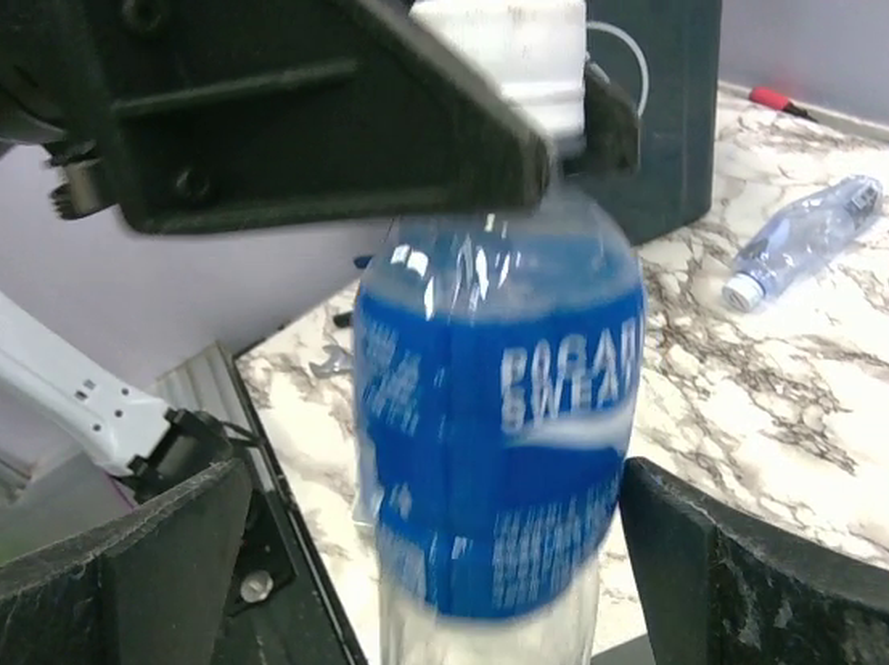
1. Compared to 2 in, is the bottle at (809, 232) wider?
yep
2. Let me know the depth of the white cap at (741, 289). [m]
around 0.552 m
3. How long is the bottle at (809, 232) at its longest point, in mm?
around 177 mm
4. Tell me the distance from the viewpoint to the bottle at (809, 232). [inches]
around 22.8 in
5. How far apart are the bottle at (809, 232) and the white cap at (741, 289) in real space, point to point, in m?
around 0.100 m
